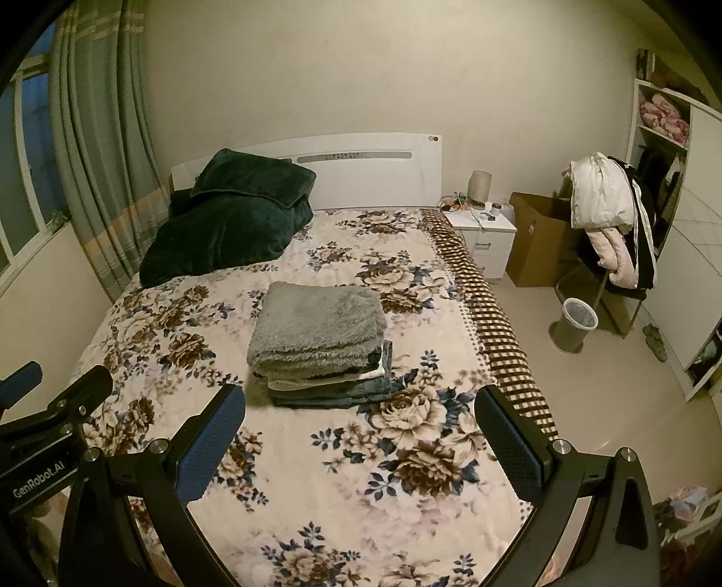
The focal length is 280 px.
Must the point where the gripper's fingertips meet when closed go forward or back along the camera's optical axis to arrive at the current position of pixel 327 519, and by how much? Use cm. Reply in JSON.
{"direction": "forward", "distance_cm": 32.9}

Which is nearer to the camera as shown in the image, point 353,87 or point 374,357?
point 374,357

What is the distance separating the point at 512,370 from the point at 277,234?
1097 millimetres

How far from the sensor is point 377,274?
3.582 ft

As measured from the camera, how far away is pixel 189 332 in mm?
861

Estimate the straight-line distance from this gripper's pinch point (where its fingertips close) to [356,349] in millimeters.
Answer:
441

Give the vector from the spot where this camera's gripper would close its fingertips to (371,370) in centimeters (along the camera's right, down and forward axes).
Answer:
(2.8, 11.6, 51.7)

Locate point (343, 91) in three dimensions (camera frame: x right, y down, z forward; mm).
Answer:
(-92, -1239, 1253)

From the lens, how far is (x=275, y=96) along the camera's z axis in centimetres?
123.8

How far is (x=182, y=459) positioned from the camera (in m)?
0.066

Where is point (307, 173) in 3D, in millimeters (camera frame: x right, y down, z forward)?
(-299, -764, 1452)

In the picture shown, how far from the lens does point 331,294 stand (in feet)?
2.187

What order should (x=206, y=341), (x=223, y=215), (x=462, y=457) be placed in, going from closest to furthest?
(x=462, y=457)
(x=206, y=341)
(x=223, y=215)

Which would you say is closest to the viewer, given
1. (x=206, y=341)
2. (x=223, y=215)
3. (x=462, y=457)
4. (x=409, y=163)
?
(x=462, y=457)

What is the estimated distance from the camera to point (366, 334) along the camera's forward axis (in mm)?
573

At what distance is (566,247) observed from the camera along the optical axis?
1512 mm

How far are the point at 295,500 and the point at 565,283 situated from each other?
7.086 ft

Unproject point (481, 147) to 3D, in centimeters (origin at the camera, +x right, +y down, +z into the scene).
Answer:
(80.7, -104.0, 148.5)

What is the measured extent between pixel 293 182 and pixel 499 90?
56.87 inches

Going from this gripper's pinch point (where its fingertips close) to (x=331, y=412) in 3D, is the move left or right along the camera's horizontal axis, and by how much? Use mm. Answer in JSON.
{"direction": "left", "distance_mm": 69}

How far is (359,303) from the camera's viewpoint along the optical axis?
0.628 m

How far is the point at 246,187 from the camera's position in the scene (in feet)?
4.109

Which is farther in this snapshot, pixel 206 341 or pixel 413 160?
pixel 413 160

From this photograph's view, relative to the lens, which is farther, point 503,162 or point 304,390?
point 503,162

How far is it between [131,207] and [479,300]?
1.949m

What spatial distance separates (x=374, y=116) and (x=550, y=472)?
1754mm

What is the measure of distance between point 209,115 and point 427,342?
5.850ft
